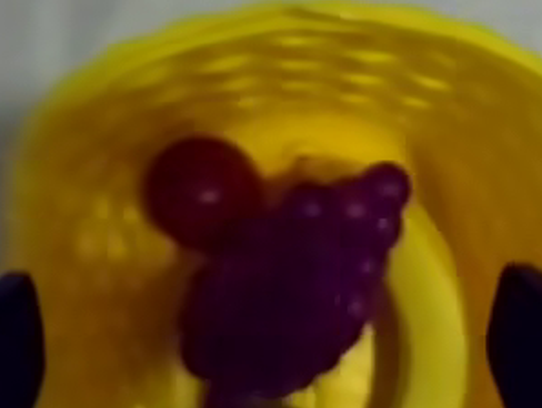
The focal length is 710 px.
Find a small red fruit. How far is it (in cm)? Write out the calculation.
Position in the image: (202, 190)
Endpoints: (154, 225), (242, 155)
Size in pixels = √((242 - 154)² + (225 - 155)²) = 112 px
True size ≈ 4.8 cm
Depth = focal length × true size / size in pixels = 710 × 4.8 / 112 = 30.4 cm
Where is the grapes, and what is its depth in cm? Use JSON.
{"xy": [288, 292], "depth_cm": 25.8}
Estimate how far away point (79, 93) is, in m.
0.25
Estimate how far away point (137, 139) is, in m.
0.28
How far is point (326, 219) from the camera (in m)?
0.27
